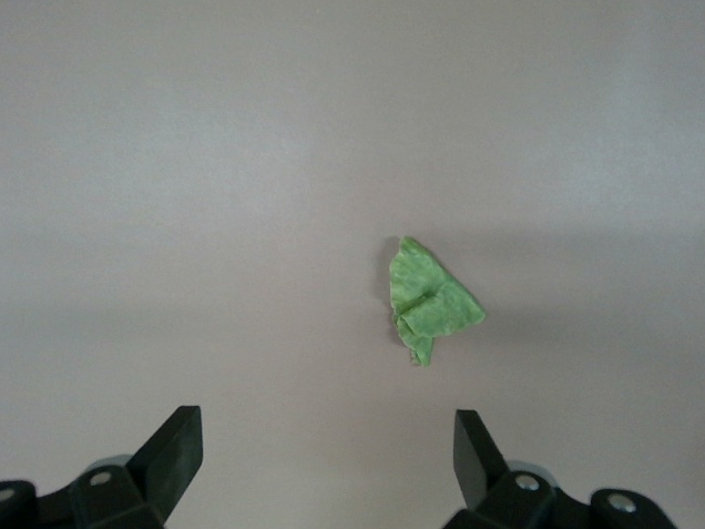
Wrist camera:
| estimated depth of the lettuce seen at 430,303 | 45.3 cm |
| estimated depth of the point at 277,32 | 42.2 cm |
| estimated depth of the point at 39,165 | 45.4 cm |
| estimated depth of the point at 414,160 | 43.6 cm |
| estimated depth of the point at 617,266 | 44.5 cm |
| estimated depth of the point at 60,202 | 46.0 cm |
